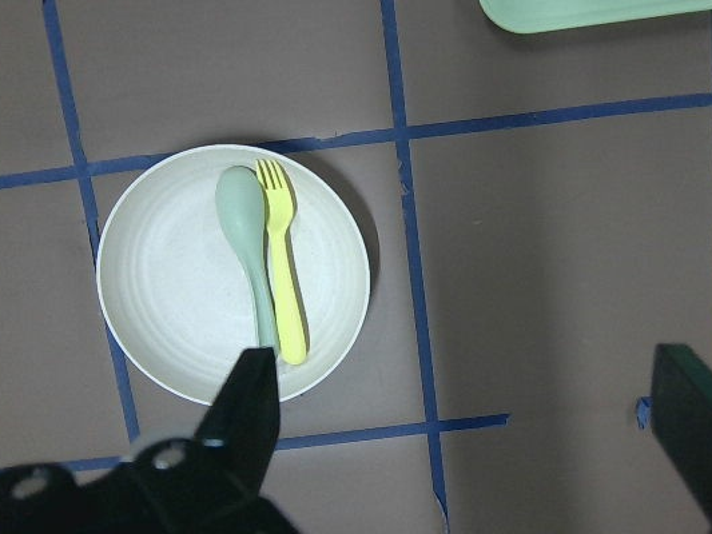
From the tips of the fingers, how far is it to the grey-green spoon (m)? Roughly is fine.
Something like 0.33m.
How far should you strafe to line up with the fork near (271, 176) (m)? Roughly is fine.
Around 0.12m left.
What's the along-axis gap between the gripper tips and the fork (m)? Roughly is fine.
Around 0.30m forward.
